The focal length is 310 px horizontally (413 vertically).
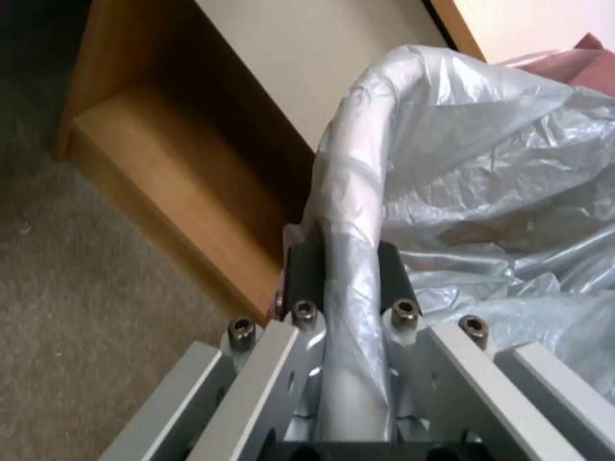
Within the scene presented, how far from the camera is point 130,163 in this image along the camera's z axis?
430 millimetres

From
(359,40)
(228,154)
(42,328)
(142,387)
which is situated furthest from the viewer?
(228,154)

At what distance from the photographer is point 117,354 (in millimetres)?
386

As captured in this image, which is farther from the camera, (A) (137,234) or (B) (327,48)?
(A) (137,234)

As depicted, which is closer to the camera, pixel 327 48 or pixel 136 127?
pixel 327 48

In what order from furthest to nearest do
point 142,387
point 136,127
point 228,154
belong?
point 228,154
point 136,127
point 142,387

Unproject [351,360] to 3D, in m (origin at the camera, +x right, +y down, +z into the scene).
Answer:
(0.013, 0.030, 0.095)

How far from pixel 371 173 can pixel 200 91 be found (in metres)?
0.550

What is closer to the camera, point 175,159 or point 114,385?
point 114,385

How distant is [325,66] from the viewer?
0.303 m

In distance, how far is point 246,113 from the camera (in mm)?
651

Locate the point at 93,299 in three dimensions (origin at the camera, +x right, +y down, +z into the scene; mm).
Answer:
(-273, 68, 390)

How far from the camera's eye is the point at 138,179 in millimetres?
430

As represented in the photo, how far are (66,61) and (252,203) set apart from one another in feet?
1.103

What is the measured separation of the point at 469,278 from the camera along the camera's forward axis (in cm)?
20.0

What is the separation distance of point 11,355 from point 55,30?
1.278ft

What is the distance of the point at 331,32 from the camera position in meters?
0.288

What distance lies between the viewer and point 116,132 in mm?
434

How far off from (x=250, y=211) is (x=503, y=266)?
425 mm

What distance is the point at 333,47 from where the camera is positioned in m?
0.293

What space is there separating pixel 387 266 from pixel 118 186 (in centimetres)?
43.4

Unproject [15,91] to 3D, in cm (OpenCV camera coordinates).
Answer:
(-40.0, -14.1, 42.0)

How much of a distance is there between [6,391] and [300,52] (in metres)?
0.387
